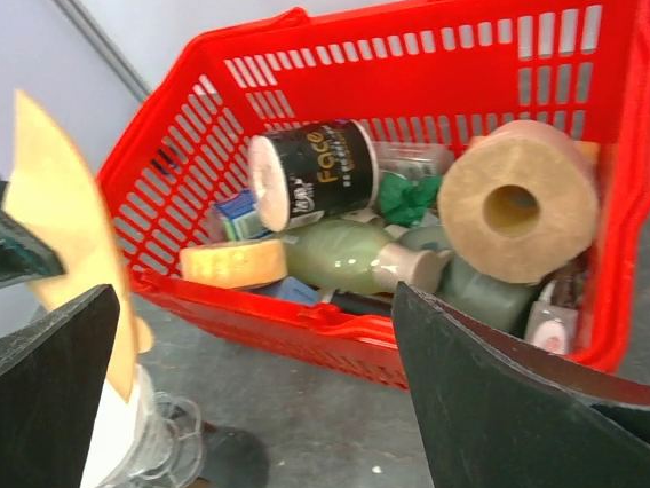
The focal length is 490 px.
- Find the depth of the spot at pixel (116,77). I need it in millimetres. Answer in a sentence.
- The z-distance from the camera to the spot at pixel (116,77) is 972 mm.
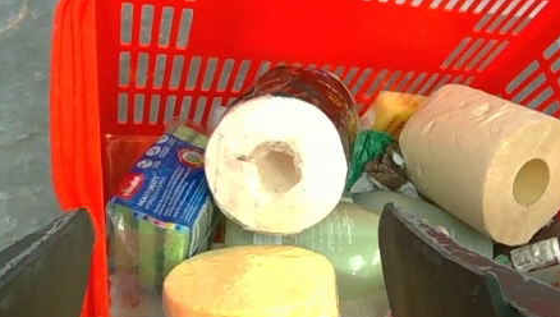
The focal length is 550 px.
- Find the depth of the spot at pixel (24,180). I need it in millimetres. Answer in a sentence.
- The z-distance from the camera to the spot at pixel (24,180) is 466 mm.
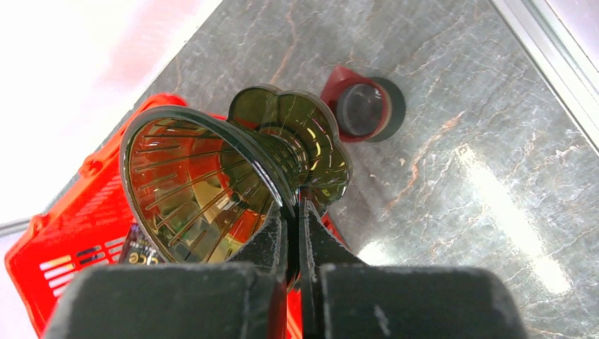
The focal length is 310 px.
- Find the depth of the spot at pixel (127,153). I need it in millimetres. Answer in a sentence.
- The z-distance from the camera to the spot at pixel (127,153) is 153 mm.
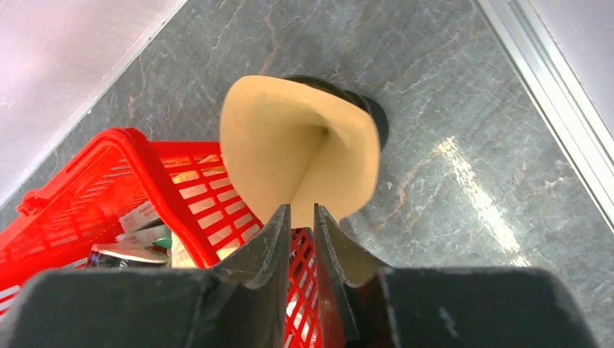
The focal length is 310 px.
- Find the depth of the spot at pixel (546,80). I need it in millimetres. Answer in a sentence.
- The z-distance from the camera to the spot at pixel (546,80) is 338 mm.
